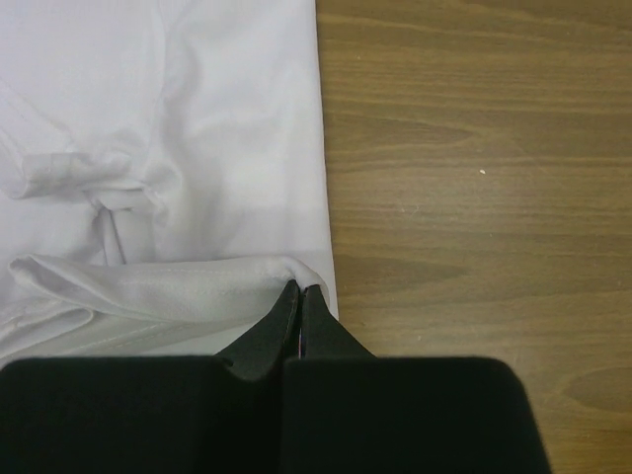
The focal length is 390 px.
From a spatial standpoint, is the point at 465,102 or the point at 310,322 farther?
the point at 465,102

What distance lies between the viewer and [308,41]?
19.3cm

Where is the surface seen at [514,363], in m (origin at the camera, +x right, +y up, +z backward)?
(0.109, -0.069, -0.213)

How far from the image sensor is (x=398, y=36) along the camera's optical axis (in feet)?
0.66

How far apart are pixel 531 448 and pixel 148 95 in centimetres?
21.4

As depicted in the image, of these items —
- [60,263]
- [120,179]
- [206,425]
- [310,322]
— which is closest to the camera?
[206,425]

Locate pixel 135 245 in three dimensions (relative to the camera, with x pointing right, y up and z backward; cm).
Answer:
(-9.3, -0.3, -19.7)

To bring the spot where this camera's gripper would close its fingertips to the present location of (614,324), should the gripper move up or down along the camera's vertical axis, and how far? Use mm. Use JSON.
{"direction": "down", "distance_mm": 27}

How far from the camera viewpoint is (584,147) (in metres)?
0.20

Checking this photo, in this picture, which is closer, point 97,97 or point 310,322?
point 310,322

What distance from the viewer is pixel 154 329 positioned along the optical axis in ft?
0.52

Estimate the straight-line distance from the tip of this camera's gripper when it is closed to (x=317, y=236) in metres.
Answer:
0.06

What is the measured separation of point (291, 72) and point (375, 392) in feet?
0.62

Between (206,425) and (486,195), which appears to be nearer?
(206,425)

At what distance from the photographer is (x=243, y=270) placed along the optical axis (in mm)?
149

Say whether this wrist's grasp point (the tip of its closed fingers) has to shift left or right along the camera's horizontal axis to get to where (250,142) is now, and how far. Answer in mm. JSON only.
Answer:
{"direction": "left", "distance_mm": 29}

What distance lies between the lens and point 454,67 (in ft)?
0.66

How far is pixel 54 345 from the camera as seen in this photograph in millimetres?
163

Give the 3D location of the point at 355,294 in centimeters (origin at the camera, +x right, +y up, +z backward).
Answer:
(1.9, -3.0, -20.9)

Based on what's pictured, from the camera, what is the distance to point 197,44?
0.630 feet

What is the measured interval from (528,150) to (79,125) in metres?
0.23

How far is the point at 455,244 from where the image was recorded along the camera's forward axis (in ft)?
0.68

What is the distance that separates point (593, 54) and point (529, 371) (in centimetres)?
17.3

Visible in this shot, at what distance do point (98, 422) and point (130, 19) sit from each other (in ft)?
0.72

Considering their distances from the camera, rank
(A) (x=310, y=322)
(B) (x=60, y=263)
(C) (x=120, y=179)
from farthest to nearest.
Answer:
1. (C) (x=120, y=179)
2. (B) (x=60, y=263)
3. (A) (x=310, y=322)

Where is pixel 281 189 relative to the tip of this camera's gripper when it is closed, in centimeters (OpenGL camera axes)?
(-1.3, 4.5, -5.0)

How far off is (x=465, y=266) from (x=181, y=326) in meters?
0.15
